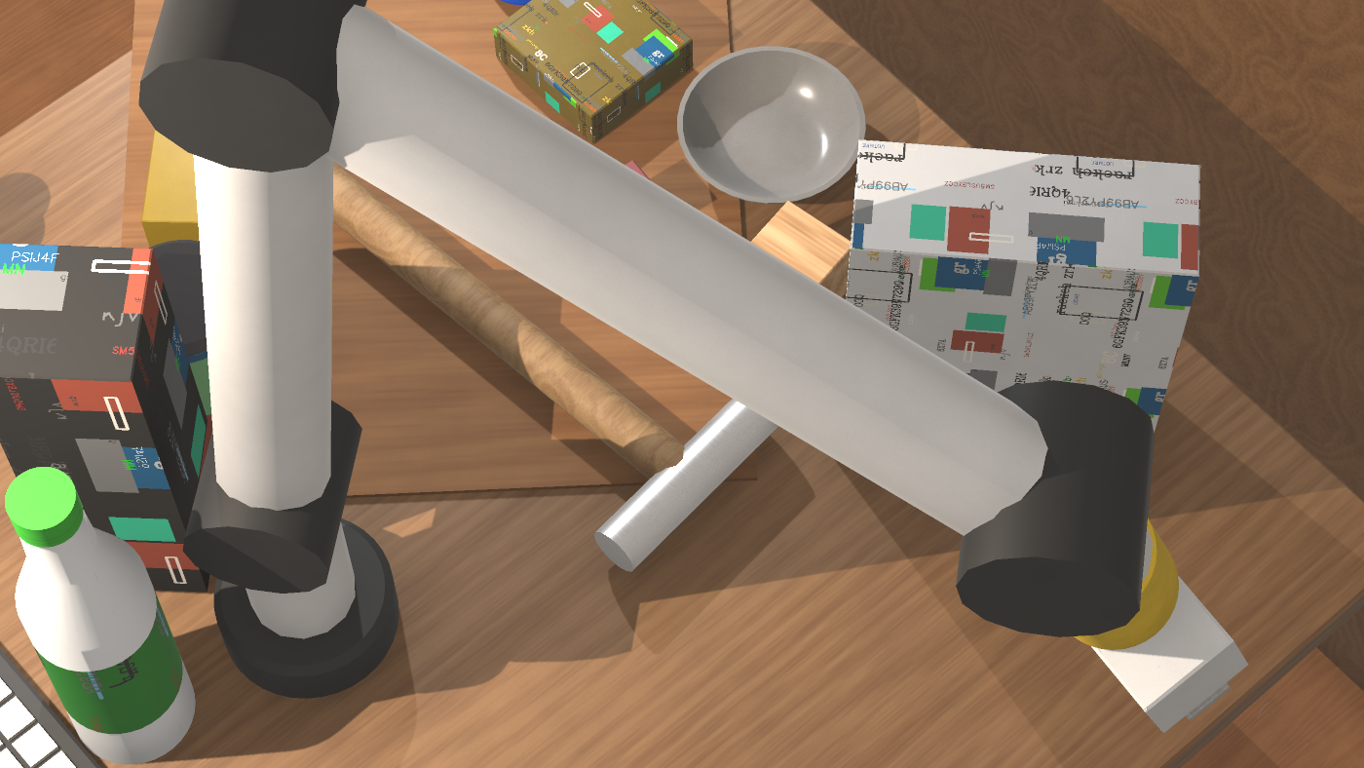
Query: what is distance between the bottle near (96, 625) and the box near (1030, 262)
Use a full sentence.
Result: The Euclidean distance from the bottle near (96, 625) to the box near (1030, 262) measures 0.45 m.
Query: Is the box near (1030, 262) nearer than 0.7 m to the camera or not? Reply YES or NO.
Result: NO
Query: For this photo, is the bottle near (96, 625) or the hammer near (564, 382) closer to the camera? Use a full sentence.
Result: Weighing the bottle near (96, 625) against the hammer near (564, 382) for camera distance, the nearer is the bottle.
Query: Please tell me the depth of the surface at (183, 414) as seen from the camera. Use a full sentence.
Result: From where the picture was taken, the surface at (183, 414) is about 1.38 m away.
